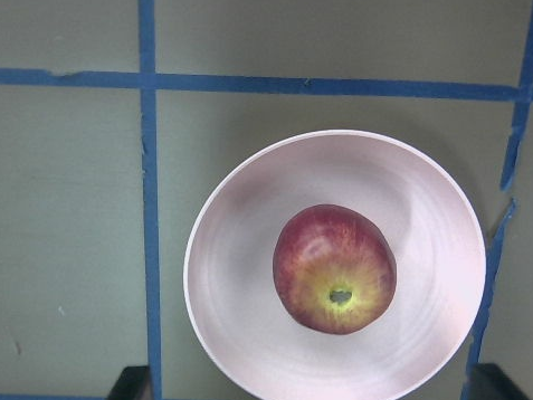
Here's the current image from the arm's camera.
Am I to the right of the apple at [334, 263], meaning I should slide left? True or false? False.
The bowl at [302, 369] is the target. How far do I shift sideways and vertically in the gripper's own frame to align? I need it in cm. right 0.7; down 8.9
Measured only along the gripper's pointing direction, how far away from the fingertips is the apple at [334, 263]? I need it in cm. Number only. 12.9
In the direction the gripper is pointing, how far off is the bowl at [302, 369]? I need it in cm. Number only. 20.5
